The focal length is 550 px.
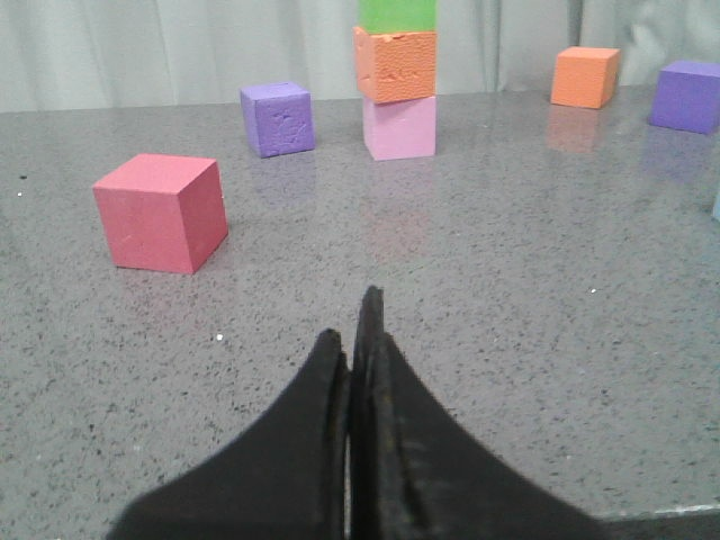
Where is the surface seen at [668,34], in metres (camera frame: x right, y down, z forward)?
(0.411, -0.281, 0.743)

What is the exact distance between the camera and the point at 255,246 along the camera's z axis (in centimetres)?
40.7

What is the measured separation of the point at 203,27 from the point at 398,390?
2.408 feet

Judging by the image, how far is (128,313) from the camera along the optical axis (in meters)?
0.339

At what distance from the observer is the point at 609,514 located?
8.38 inches

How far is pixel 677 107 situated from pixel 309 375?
631 millimetres

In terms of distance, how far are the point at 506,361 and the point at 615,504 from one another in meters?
0.086

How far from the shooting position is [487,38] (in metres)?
0.737

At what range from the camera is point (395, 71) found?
50.6 centimetres

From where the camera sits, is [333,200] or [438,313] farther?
[333,200]

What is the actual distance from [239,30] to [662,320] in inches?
24.26

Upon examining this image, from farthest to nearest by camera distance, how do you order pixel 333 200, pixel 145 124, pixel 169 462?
pixel 145 124
pixel 333 200
pixel 169 462

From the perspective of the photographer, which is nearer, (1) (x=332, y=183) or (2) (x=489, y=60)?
(1) (x=332, y=183)

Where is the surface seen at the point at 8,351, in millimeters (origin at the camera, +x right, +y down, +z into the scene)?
(-198, 60, 312)

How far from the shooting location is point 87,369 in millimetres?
296

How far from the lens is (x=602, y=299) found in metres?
0.335

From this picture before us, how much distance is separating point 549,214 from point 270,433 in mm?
398

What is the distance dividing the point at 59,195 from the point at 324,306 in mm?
312

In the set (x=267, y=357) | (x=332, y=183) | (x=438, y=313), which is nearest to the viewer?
(x=267, y=357)

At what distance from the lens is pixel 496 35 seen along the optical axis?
73.5cm

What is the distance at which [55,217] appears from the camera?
18.24 inches

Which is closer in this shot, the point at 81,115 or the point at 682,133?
the point at 682,133

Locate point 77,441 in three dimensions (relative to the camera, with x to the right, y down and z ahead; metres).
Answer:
(-0.129, 0.090, 0.254)
